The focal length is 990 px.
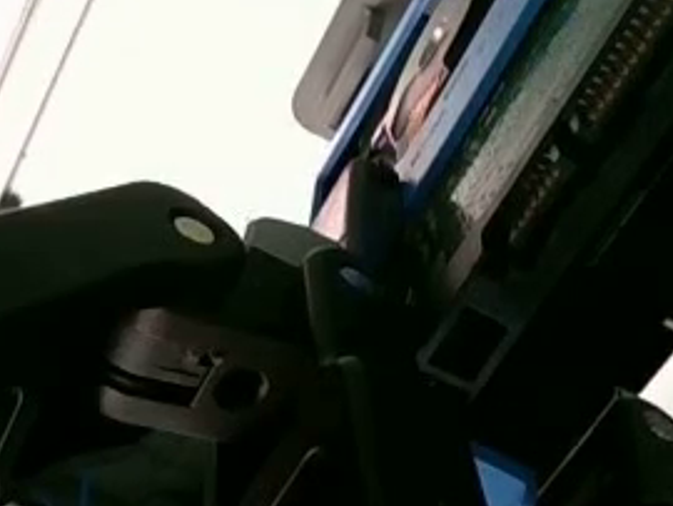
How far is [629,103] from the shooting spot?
0.112m

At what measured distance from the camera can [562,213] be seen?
11.6cm

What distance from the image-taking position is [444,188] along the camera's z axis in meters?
0.142

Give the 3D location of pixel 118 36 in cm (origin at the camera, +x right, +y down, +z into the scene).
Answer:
(-7.4, -7.3, 34.7)

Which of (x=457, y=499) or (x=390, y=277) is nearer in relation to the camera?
(x=457, y=499)

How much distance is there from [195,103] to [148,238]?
0.254m

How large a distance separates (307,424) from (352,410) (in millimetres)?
10

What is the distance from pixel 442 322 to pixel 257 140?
0.806ft

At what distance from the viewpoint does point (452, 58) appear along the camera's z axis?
17.2cm

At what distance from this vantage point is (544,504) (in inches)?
4.89

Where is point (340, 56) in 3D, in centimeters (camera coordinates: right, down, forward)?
(0.2, -6.6, 34.1)

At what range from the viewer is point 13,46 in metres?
0.351

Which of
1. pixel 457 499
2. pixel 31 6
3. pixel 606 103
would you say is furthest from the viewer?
pixel 31 6

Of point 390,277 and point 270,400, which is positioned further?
point 390,277

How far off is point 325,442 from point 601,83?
0.171 feet

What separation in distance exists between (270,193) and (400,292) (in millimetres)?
238

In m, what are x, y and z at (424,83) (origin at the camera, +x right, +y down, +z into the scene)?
(0.016, -0.030, 0.181)

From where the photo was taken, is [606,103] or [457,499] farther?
[606,103]

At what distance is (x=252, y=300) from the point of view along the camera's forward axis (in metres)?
0.115

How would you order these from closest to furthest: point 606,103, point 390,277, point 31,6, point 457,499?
point 457,499
point 606,103
point 390,277
point 31,6

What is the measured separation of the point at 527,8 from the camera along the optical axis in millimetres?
139

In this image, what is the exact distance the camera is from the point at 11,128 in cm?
36.4

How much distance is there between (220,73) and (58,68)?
0.186 feet
